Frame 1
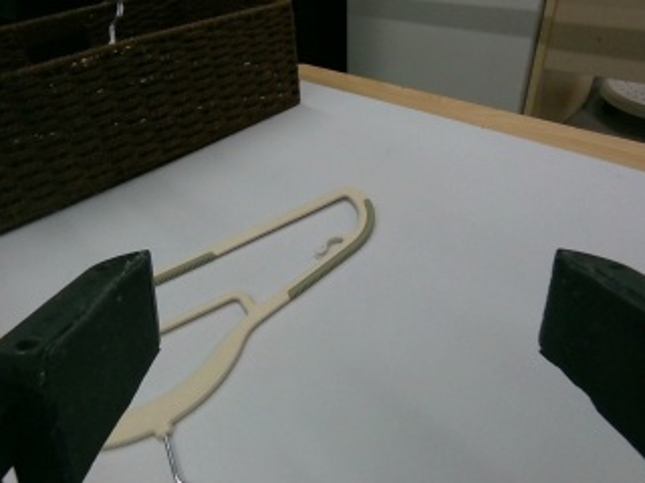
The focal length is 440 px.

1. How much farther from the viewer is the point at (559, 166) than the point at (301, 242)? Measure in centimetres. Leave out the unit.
5.1
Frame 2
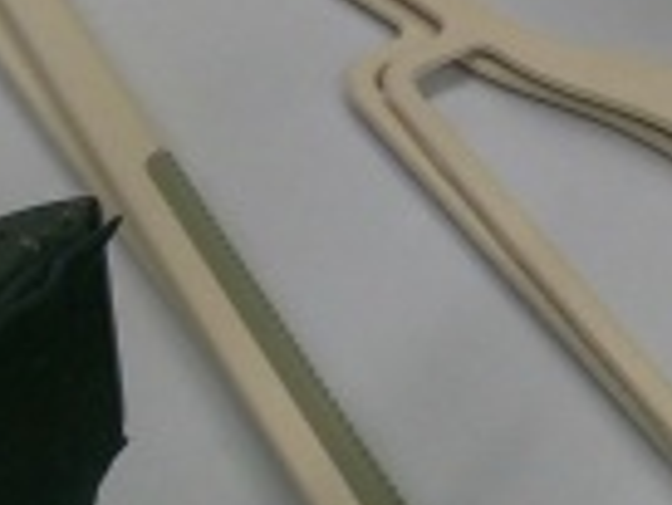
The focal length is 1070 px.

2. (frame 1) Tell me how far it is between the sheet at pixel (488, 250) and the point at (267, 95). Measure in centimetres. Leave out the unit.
32.0
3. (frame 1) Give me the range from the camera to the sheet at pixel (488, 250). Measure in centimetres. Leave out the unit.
31.2
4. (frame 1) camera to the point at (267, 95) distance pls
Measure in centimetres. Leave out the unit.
50.8
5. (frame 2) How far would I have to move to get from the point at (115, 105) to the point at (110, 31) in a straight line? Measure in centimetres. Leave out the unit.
2.5
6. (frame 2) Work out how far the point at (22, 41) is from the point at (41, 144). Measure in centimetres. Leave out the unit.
2.8
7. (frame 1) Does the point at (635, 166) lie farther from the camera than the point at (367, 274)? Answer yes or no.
yes
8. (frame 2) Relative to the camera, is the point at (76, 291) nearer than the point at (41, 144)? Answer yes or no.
yes
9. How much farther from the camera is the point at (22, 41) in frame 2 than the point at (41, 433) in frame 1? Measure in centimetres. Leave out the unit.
17.4
